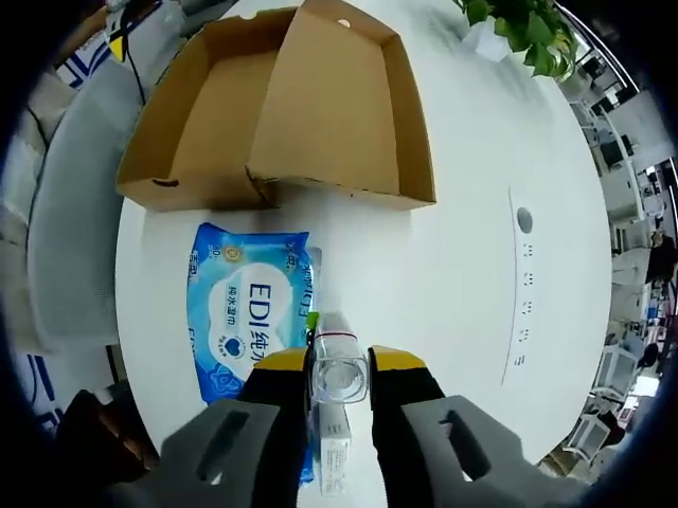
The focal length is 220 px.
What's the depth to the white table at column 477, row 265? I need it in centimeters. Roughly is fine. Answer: 23 cm.
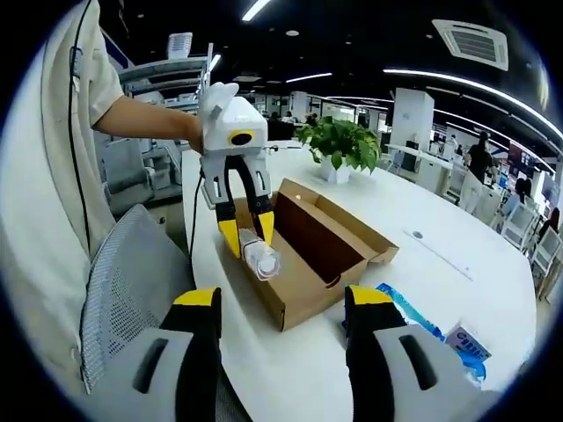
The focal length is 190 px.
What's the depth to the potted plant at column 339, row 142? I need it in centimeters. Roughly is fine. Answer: 69 cm.
